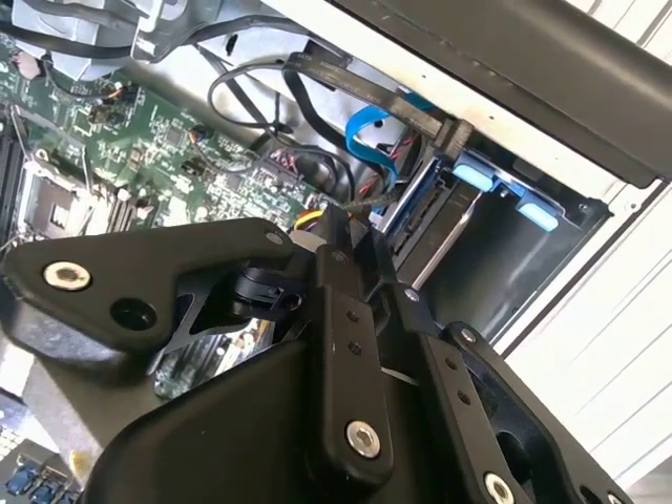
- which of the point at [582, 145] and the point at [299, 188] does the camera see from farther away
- In terms of distance to the camera, between the point at [582, 145] and the point at [299, 188] the larger belongs to the point at [299, 188].
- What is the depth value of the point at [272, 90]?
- From where the picture was taken, the point at [272, 90] is about 12.3 in away.
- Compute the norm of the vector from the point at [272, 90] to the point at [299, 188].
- Measured point to point, the point at [272, 90] and the point at [299, 188] are 3.0 in apart.
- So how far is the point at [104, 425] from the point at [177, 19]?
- The distance from the point at [104, 425] to the point at [177, 19] is 7.1 in.
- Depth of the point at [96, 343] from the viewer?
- The point at [96, 343] has a depth from the camera of 2.5 in.
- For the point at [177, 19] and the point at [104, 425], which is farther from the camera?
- In this photo, of the point at [177, 19] and the point at [104, 425], the more distant one is the point at [177, 19].
